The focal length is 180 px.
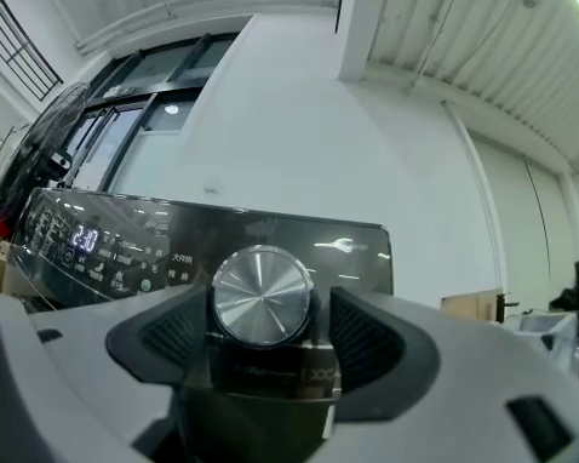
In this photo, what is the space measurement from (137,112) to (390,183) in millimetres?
2874

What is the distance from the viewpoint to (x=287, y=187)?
1.014m

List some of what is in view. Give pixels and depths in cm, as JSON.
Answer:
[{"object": "dial", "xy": [262, 296], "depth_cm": 10.7}]

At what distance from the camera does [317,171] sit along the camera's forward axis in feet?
3.438

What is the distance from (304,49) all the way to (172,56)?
9.173 feet

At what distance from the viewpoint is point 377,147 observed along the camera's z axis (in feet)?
3.691

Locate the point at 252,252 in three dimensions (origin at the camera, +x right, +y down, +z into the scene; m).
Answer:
(-0.023, 0.014, 0.115)

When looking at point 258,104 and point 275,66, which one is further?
point 275,66

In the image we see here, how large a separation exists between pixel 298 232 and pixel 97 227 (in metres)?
0.185

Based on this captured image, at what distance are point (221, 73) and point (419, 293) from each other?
232.6 centimetres

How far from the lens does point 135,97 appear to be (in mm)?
1527

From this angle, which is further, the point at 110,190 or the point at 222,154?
the point at 110,190

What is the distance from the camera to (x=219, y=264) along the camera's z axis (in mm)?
129

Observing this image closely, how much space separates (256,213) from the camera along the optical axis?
14.2 centimetres

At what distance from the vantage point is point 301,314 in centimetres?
10.7

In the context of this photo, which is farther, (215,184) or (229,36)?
(229,36)

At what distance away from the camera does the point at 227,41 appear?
2.221 m

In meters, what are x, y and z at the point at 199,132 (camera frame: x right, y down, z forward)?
(-0.641, -0.697, 1.086)
